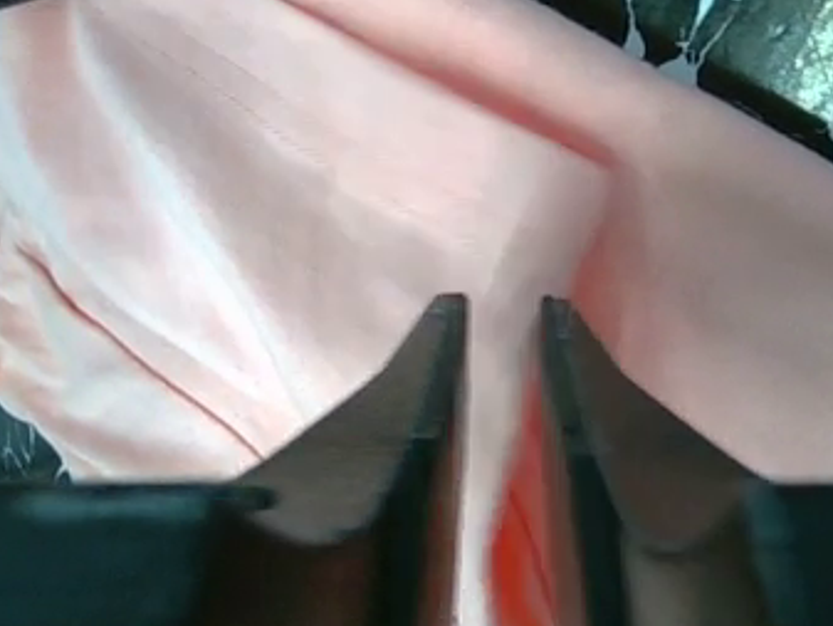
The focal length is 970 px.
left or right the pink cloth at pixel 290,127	Left.
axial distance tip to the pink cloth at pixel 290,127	5.9 cm.
